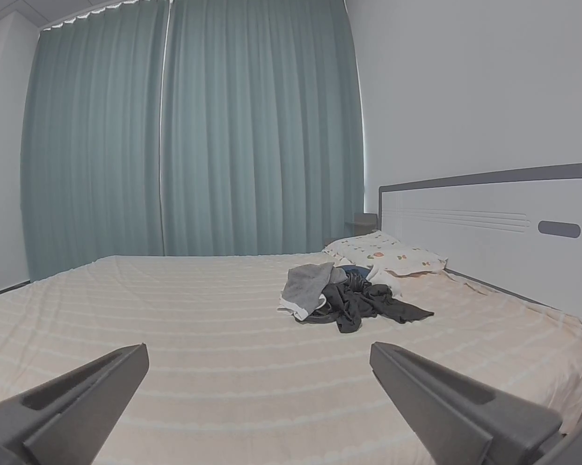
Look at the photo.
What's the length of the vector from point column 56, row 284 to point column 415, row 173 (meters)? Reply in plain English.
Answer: A string stretched from point column 56, row 284 to point column 415, row 173 would measure 1.974m.
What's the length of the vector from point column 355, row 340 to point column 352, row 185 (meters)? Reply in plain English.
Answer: A string stretched from point column 355, row 340 to point column 352, row 185 would measure 1.661m.
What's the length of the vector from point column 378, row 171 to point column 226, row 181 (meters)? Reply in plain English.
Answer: A string stretched from point column 378, row 171 to point column 226, row 181 would measure 1.188m.
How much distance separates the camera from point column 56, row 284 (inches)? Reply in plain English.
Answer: The z-distance from the camera to point column 56, row 284 is 31.5in.
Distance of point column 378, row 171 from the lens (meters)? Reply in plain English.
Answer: Looking through the camera, point column 378, row 171 is about 1.787m away.
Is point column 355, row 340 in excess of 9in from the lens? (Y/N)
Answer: Y
